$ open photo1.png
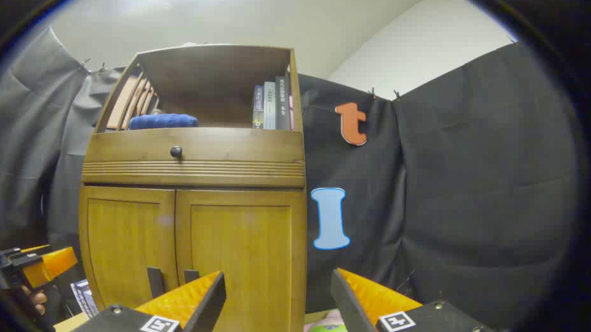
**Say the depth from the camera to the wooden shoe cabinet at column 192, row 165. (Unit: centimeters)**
approximately 38.4 cm

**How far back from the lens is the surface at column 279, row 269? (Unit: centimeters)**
approximately 37.3 cm

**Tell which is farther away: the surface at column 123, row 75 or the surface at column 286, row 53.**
the surface at column 286, row 53

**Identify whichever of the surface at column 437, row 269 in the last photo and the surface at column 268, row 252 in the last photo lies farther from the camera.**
the surface at column 437, row 269 in the last photo

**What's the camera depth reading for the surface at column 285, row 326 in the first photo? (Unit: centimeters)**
approximately 33.2 cm

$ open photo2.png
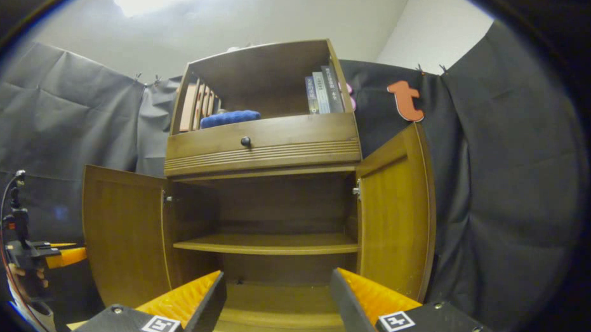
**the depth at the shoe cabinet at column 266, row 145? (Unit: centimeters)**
approximately 51.0 cm

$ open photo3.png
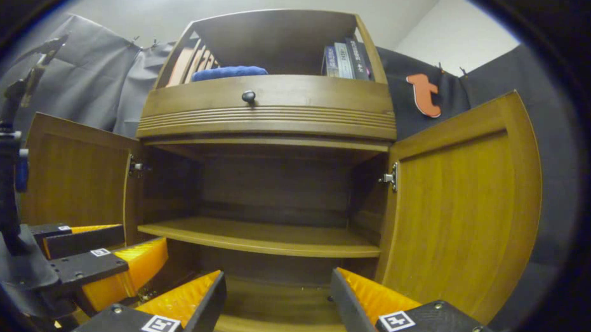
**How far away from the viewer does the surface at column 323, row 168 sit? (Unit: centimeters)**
approximately 72.5 cm

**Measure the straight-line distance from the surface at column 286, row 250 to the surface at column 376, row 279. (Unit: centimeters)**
approximately 19.1 cm

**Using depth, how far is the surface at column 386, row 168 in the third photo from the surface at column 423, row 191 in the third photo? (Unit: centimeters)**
approximately 13.9 cm

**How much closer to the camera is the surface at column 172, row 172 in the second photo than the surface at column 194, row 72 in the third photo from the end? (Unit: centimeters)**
18.9 cm

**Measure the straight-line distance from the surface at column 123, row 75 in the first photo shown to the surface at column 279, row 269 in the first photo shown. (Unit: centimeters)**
approximately 79.7 cm

